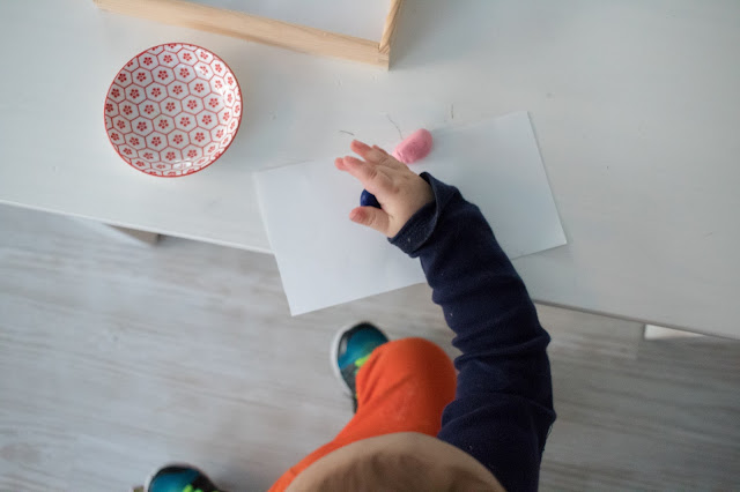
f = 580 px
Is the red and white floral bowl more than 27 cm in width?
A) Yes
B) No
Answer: B
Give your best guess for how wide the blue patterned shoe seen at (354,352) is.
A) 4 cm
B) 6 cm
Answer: B
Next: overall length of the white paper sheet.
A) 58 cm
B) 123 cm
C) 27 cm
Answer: C
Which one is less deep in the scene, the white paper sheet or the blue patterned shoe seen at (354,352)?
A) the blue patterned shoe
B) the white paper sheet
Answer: B
